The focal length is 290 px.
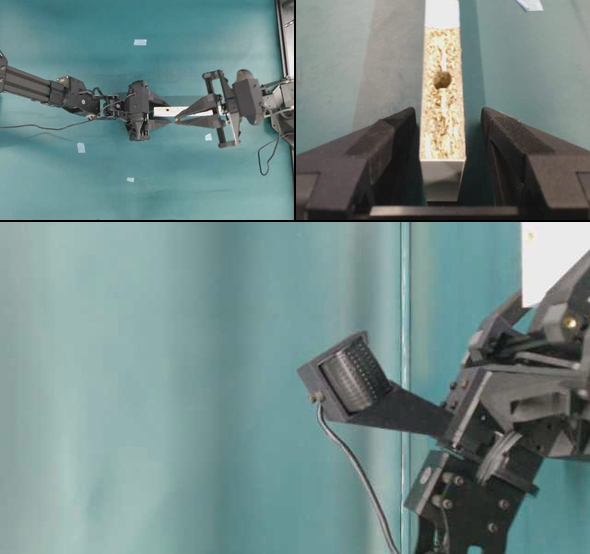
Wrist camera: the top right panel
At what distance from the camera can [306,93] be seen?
162 millimetres

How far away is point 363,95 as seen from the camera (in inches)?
6.38

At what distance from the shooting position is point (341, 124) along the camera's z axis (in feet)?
0.56

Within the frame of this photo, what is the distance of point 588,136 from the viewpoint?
0.16 meters

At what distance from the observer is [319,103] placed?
159 millimetres

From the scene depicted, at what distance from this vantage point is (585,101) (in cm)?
17.1

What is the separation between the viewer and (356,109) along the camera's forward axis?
17.0 centimetres

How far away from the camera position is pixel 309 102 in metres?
0.16
